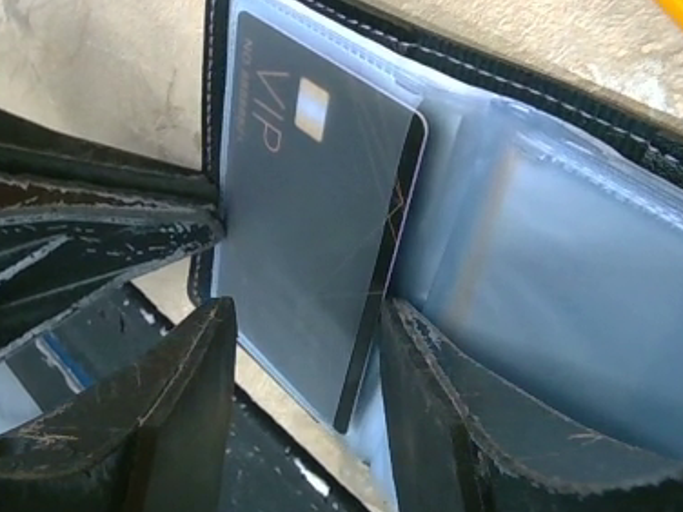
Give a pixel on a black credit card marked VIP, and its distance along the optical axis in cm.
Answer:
(315,182), 14.9 cm

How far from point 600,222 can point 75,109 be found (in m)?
0.181

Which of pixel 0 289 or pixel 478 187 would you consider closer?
pixel 478 187

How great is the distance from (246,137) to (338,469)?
0.290ft

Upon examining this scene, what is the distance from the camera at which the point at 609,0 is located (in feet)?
0.341

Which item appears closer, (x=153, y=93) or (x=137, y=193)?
(x=137, y=193)

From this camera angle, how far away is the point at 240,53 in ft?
0.499

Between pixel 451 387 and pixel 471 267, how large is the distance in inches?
1.58

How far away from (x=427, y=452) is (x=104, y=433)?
40mm

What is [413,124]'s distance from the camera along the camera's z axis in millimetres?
126

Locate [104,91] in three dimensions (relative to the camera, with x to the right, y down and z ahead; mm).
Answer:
(-73, -50, 214)

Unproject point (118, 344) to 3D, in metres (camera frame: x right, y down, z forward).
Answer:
(-0.080, 0.032, 0.255)

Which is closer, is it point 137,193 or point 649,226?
point 649,226

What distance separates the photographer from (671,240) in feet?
0.344

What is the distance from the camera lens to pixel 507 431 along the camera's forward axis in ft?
0.264

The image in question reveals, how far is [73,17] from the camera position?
0.215m

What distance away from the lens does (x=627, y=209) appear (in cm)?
10.8

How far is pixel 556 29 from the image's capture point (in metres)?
0.111
